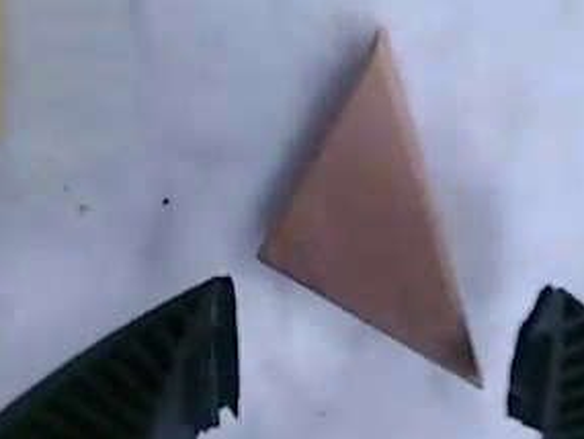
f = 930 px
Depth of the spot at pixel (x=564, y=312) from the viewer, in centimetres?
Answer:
12 cm
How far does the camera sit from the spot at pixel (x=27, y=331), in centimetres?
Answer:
15 cm
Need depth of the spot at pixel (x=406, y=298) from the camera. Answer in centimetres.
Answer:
14 cm
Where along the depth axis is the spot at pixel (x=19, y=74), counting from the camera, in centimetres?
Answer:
14 cm
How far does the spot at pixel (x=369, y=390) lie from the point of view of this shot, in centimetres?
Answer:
16 cm
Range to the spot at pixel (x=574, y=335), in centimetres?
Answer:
12 cm
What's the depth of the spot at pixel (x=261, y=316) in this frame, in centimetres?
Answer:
15 cm
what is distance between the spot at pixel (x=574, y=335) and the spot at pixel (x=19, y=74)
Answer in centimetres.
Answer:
8 cm
